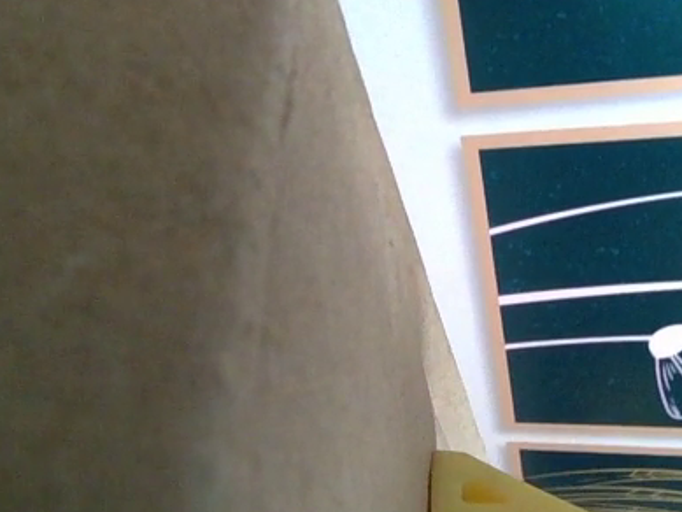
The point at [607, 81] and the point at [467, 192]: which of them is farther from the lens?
The point at [467, 192]
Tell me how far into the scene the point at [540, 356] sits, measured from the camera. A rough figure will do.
59 cm
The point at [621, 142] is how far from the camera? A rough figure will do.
44 cm
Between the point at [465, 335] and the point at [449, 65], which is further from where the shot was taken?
The point at [465, 335]
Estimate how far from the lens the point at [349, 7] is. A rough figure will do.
43 cm
